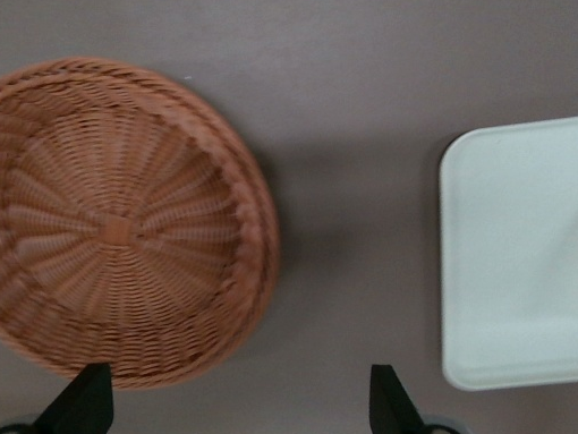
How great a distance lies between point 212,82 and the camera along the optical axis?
37.6 centimetres

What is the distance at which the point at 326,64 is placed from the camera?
1.218 ft

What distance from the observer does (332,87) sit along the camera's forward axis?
37.7 cm

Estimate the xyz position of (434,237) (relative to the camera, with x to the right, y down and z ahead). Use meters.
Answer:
(0.136, 0.019, 0.415)

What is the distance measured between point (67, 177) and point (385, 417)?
0.363 m

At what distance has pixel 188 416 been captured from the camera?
47.9cm

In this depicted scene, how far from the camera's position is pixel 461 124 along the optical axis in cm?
38.5

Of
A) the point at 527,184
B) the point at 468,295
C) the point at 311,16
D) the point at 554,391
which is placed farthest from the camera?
the point at 554,391

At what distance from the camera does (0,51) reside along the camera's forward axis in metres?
0.370

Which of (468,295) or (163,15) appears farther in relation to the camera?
(468,295)

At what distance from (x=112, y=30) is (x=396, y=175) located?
272 millimetres

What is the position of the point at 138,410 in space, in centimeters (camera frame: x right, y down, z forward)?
(-16.7, 21.6, 47.8)

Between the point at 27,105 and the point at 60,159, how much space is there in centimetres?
5.4

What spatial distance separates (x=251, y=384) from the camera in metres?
0.465

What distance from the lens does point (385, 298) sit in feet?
1.422

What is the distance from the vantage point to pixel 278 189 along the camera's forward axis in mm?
403

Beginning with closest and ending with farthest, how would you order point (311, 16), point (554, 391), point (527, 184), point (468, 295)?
1. point (311, 16)
2. point (527, 184)
3. point (468, 295)
4. point (554, 391)

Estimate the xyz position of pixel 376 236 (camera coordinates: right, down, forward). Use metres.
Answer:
(0.082, 0.018, 0.415)

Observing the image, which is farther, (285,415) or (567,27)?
(285,415)

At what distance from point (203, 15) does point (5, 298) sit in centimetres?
31.3

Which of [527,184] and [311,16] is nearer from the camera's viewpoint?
[311,16]

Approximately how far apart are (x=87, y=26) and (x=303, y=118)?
0.195m

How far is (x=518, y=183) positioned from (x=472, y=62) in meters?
0.114
